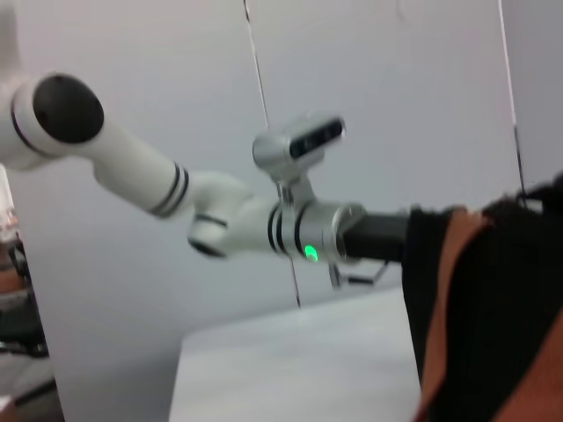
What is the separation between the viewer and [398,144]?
832 mm

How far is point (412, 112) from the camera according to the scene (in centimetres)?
83.0

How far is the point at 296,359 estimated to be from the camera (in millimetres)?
627

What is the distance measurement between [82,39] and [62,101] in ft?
1.226

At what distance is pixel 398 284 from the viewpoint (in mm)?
870

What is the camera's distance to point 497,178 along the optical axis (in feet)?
2.848

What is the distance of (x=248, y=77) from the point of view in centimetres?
77.8

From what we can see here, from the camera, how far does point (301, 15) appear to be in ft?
2.565

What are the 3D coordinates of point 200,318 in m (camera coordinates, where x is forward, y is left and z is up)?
(0.812, 0.133, -0.162)

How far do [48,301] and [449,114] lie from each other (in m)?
0.663

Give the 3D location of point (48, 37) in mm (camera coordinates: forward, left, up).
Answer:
(723, 321, 236)

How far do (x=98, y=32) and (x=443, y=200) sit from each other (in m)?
0.570

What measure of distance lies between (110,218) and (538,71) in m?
0.680

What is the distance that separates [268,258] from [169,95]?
28.3 cm

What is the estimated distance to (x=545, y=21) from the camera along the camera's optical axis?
0.808m

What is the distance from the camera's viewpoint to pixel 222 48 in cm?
76.6

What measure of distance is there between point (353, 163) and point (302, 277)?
0.194 meters

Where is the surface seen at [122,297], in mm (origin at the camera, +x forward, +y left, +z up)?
(787, 242, -125)
